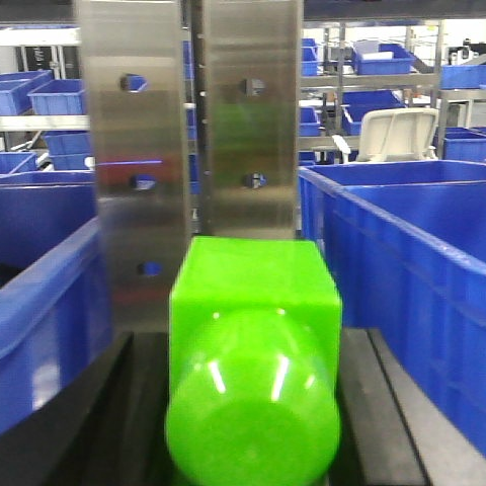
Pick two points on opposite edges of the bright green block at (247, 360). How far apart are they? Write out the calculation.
Actual size ≈ 3.2 cm
Edge pixels: (170, 360), (339, 362)
Size in pixels = √((339 − 170)² + (362 − 360)²) = 169 px
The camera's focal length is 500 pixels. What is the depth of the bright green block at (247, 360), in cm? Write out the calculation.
Depth = focal length × actual size / size in pixels = 500 × 3.2 / 169 = 9.5 cm
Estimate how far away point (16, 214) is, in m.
0.65
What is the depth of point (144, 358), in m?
0.11
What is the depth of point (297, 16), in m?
0.25
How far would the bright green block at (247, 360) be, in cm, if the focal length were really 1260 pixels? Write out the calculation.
Depth = focal length × actual size / size in pixels = 1260 × 3.2 / 169 = 23.9 cm
